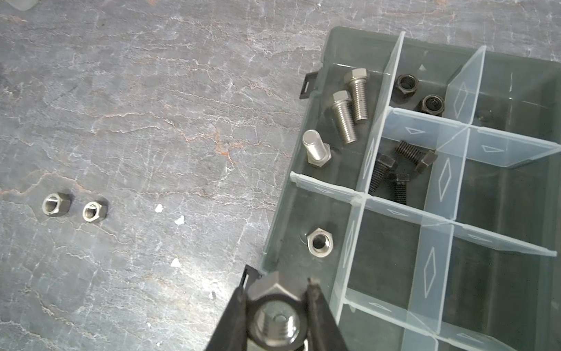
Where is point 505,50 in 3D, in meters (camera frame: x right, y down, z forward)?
(0.240, -0.125, 0.254)

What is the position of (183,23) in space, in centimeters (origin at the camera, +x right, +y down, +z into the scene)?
(-13.5, -19.7, 31.3)

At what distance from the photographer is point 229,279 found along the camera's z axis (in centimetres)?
23.5

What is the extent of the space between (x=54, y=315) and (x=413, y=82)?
44.6 centimetres

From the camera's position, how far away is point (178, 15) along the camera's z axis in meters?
0.317

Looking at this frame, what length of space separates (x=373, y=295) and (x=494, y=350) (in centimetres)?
8.0

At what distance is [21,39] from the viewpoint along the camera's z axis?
345 mm

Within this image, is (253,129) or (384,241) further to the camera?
(253,129)

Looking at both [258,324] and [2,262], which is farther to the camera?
[2,262]

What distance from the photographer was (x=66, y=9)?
1.142ft

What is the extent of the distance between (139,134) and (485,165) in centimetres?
37.7

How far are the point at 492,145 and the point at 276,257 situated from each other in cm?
20.5

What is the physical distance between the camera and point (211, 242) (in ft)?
0.802

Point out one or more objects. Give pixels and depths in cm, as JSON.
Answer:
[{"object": "silver nut", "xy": [276, 323], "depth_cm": 9.0}, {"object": "organizer box", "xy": [527, 63], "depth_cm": 20.2}]

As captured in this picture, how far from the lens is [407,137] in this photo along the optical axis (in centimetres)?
22.7

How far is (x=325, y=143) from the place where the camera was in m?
0.250

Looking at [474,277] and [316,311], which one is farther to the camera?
[474,277]

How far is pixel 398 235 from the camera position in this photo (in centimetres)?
22.4
